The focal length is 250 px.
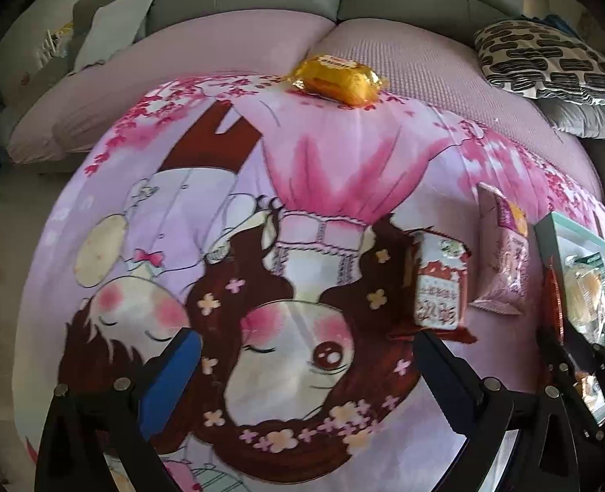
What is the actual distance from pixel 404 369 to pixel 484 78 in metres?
0.52

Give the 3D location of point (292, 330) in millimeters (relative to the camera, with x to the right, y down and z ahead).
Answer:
(-7, 52, 149)

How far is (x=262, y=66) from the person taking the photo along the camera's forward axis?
13.26 inches

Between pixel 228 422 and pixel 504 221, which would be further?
pixel 504 221

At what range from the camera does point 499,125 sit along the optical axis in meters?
0.26

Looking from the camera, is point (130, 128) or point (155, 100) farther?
point (155, 100)

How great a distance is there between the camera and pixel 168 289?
0.15m

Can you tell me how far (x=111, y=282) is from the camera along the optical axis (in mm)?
149

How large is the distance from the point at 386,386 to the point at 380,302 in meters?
0.06

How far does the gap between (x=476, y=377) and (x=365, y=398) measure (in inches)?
3.37

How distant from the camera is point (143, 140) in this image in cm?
21.3

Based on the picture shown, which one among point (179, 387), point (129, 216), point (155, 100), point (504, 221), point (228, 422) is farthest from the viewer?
point (155, 100)

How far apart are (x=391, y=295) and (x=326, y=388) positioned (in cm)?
7.3

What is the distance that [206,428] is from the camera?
11.9 centimetres

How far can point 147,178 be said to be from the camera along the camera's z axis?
187 millimetres

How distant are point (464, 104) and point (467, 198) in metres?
0.21

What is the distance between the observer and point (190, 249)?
16.4cm

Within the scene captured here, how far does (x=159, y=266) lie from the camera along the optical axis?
6.21 inches

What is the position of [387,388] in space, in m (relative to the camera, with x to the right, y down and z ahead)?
(0.053, 0.088, 0.133)

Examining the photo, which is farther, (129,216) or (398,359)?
(129,216)

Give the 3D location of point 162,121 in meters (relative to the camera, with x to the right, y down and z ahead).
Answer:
(-0.157, -0.142, 0.227)

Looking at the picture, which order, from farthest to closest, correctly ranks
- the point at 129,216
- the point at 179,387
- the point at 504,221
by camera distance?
the point at 129,216
the point at 504,221
the point at 179,387

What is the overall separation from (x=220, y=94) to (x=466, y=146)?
0.953ft
